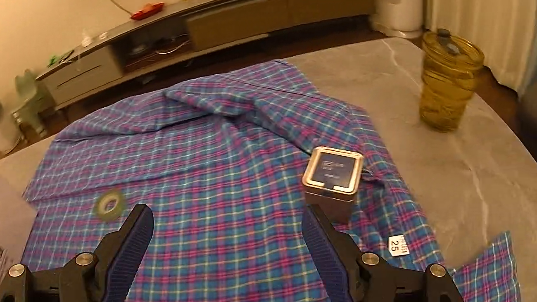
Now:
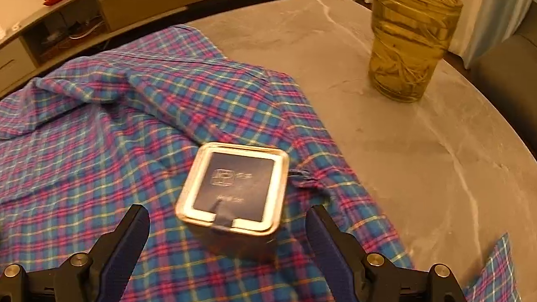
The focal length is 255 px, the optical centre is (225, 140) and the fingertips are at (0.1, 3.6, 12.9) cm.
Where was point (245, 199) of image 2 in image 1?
[340, 177]
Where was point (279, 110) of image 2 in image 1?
[357, 133]
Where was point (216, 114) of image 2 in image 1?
[315, 132]
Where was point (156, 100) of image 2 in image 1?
[275, 119]
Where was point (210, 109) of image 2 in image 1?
[311, 128]
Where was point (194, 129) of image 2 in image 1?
[302, 140]
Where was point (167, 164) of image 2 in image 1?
[283, 162]
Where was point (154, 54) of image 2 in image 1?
[262, 82]
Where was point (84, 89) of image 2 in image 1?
[214, 104]
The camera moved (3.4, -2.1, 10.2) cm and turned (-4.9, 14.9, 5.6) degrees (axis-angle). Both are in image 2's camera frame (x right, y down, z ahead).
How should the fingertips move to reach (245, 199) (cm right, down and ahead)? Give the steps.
Same point in image 1: (340, 177)
Lens distortion: small
Without the rotation = (340, 177) rotated by (4.9, -14.9, -5.6) degrees = (268, 146)
Disparity in y = 146 - 199 = -53 px
Pixels from centre = 146 - 140 = 6 px
Depth = (focal length * move down - pixels from centre * move ahead) / disparity = (255 * (-2.1) - 6 * 10.2) / (-53) = (-535.5 - 61.2) / (-53) = -596.7 / (-53) = 11.3 cm
Right of the camera = (x - centre x) * depth / focal length = (245 - 225) * 11.3 / 255 = 0.9 cm
Down from the camera = (y - centre y) * depth / focal length = (199 - 140) * 11.3 / 255 = 2.6 cm
Offset = (right, down, depth) - fingertips = (0.9, 2.6, 11.3) - (0.1, 3.6, 12.9) = (0.8, -1.0, -1.6) cm
Is that point where the fingertips would close? maybe
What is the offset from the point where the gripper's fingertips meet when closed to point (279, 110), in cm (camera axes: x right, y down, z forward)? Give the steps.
Same point in image 1: (357, 133)
Lens distortion: too large to triangulate
Depth by eye ~ 19.4 cm
Right of the camera = (x - centre x) * depth / focal length = (279 - 225) * 19.4 / 255 = 4.1 cm
Down from the camera = (y - centre y) * depth / focal length = (110 - 140) * 19.4 / 255 = -2.3 cm
Offset = (right, down, depth) - fingertips = (4.1, -2.3, 19.4) - (0.1, 3.6, 12.9) = (4.0, -5.9, 6.5) cm
Is that point where the fingertips would close? no
